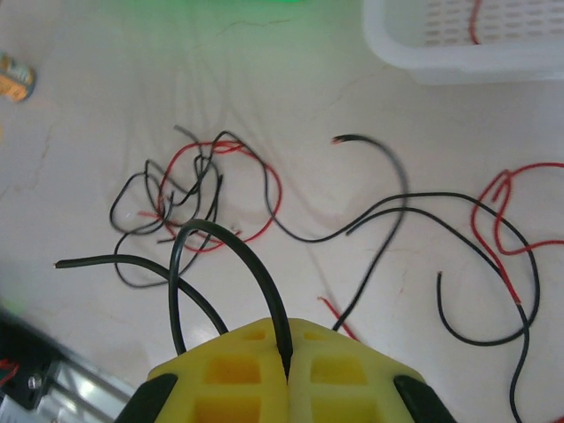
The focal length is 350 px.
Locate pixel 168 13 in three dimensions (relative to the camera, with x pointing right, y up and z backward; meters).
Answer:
(-0.138, 0.240, -0.420)

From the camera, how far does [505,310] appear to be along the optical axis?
273 millimetres

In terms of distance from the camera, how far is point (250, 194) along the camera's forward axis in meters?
0.35

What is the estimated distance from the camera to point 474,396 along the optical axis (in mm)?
271

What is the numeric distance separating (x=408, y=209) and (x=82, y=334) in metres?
0.37

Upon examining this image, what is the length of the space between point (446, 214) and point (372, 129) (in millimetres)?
101

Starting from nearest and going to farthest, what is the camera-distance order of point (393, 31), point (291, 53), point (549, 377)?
point (393, 31), point (549, 377), point (291, 53)

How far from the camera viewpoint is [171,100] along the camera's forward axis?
39.9 centimetres

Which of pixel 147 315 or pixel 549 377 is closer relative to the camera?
pixel 549 377

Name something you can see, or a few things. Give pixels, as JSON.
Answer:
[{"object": "black cable", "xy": [239, 244]}]

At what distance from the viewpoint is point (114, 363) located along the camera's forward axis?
1.217 ft

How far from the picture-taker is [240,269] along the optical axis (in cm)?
34.4

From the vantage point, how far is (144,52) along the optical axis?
422mm

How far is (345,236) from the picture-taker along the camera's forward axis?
12.54 inches

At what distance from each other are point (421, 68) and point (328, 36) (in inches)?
6.37

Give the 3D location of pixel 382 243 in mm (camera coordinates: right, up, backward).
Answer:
(89, -28, -308)

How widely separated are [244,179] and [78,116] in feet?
0.82

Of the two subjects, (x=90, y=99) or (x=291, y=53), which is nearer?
(x=291, y=53)
